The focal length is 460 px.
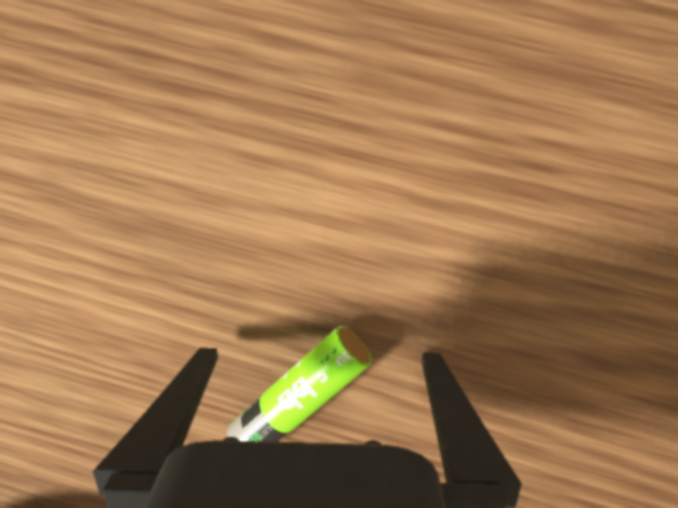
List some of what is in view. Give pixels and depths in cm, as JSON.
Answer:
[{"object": "battery", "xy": [303, 388], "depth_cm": 16.8}]

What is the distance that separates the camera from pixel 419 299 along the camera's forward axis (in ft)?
0.560

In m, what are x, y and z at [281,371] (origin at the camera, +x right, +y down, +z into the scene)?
(-0.024, 0.048, 0.188)

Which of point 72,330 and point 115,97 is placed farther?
point 72,330

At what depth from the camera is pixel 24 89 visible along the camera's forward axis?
0.561ft

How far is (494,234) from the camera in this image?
160 mm

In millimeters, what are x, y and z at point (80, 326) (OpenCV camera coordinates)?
(-111, 31, 196)

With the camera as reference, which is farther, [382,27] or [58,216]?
[58,216]

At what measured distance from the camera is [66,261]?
0.618 ft

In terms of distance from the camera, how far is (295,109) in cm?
15.8

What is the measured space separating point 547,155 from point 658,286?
0.198 feet

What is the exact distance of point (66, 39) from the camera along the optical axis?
163mm

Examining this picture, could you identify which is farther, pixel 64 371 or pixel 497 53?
pixel 64 371

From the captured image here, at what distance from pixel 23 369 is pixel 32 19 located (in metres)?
0.147

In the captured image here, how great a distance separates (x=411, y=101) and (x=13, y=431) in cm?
23.5

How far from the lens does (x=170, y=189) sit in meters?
0.173

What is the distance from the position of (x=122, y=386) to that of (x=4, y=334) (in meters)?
0.058

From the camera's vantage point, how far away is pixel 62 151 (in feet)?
0.576
